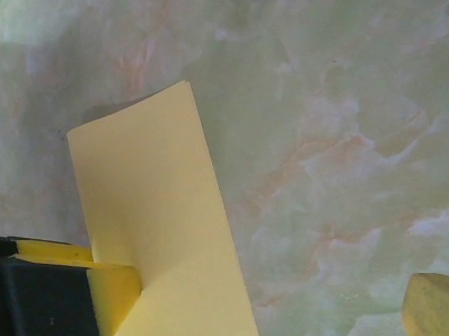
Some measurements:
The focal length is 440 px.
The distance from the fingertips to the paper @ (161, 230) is 14.3 cm.
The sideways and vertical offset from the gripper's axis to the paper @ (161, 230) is 0.9 cm to the left and 7.5 cm down.
